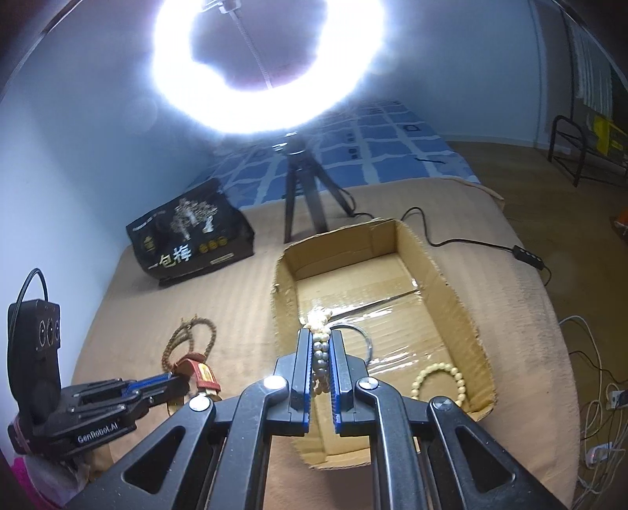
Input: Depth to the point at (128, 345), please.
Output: 0.356 meters
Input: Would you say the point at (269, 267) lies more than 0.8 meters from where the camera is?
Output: No
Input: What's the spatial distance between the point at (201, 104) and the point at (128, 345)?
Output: 0.444 meters
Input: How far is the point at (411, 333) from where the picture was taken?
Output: 0.254 meters
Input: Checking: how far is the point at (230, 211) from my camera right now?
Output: 0.368 meters
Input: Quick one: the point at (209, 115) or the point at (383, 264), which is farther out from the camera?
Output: The point at (383, 264)
